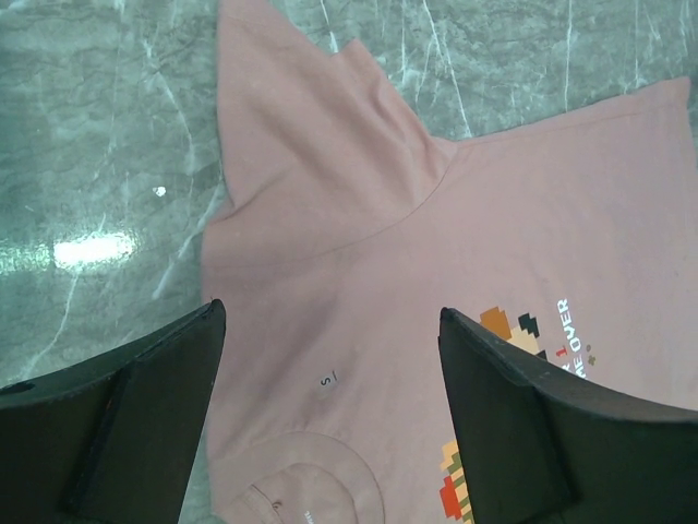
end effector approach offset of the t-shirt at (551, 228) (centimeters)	21.2
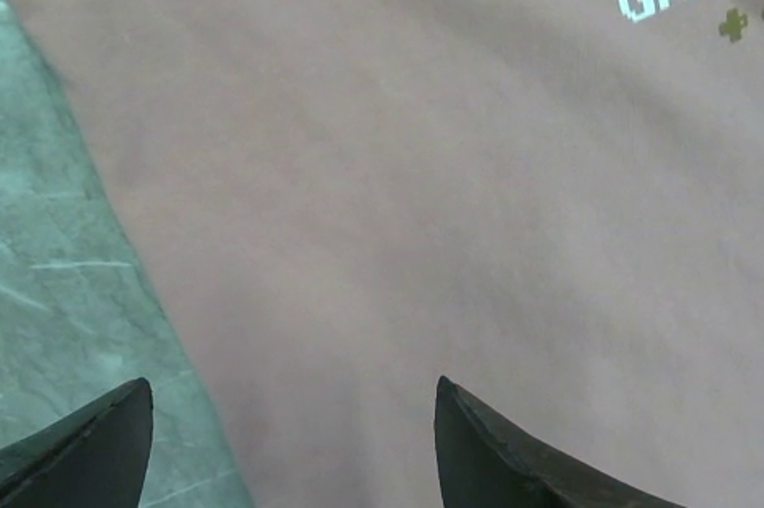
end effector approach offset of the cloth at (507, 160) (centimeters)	10.1
